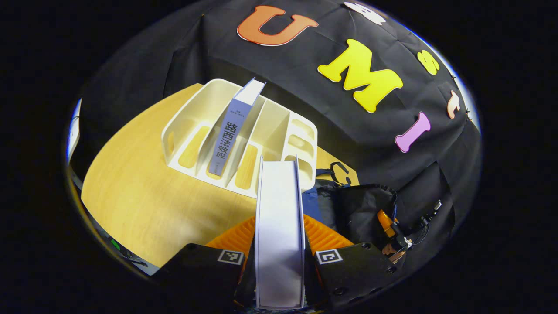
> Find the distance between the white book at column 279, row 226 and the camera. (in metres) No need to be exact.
0.10 m
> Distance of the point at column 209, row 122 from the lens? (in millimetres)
383 mm
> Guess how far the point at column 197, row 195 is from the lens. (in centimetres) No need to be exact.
27 cm
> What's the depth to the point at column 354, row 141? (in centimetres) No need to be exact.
65 cm
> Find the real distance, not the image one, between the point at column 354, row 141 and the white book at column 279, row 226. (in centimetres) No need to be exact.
70 cm
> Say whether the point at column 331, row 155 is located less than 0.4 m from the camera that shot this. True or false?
false
